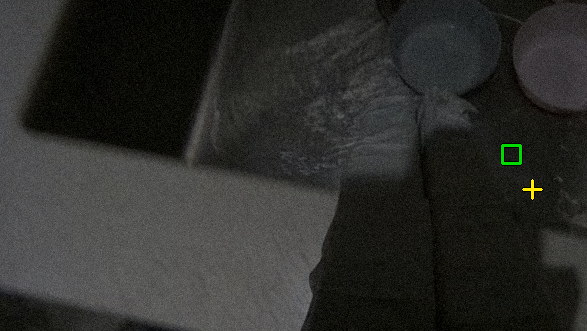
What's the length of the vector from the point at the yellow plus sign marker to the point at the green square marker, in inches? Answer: about 1.7 inches
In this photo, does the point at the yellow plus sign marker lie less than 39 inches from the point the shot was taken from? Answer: yep
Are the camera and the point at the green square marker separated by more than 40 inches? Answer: nope
